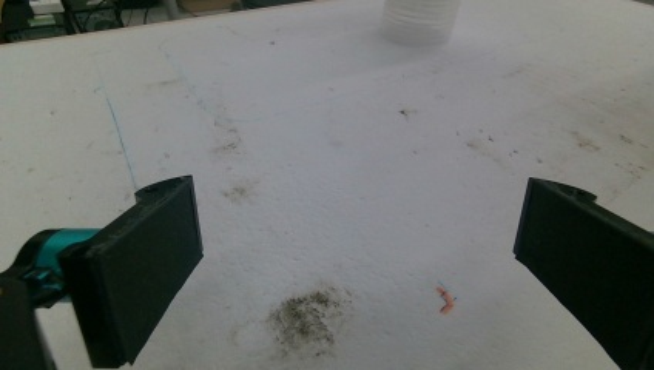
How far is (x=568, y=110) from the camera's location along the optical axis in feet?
0.80

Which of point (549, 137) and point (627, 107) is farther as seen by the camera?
point (627, 107)

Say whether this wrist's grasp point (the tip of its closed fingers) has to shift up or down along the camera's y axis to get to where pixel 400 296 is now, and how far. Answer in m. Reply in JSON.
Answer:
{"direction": "down", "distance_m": 0.037}

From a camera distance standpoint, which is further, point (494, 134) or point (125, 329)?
point (494, 134)

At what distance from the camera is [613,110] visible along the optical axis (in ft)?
0.81

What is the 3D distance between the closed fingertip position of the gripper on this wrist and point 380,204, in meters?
0.06

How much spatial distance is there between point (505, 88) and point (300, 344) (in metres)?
0.25

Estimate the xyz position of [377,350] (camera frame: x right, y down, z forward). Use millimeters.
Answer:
(18, 58, 118)

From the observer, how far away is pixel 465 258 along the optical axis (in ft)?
0.48

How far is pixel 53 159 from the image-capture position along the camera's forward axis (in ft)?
0.60

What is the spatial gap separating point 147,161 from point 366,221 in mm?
125

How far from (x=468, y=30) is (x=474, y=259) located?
1.003ft

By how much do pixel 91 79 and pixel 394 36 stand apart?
26.1cm

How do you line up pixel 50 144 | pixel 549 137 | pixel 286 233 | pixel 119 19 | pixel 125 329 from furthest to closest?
pixel 119 19 > pixel 549 137 > pixel 50 144 > pixel 286 233 > pixel 125 329

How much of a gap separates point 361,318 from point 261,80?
0.643 feet

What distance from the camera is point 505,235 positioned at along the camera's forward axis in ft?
0.52

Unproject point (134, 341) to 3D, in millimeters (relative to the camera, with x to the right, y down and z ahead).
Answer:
(-38, 31, 65)

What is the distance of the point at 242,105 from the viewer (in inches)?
9.10

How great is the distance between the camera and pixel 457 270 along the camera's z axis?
0.14 metres

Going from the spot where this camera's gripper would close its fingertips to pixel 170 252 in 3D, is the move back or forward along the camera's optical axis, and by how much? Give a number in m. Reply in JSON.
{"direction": "back", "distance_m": 0.033}

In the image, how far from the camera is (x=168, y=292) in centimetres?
7.9

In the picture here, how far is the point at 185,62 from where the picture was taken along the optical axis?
0.28m

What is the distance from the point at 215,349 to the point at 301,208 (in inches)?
2.82

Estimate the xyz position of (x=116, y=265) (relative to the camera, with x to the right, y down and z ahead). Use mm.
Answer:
(-39, 15, 61)

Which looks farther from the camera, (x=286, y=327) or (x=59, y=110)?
(x=59, y=110)

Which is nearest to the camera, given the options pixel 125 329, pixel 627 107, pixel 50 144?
pixel 125 329

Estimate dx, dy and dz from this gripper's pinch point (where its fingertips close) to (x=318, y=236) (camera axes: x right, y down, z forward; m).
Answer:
(-0.014, 0.016, 0.039)
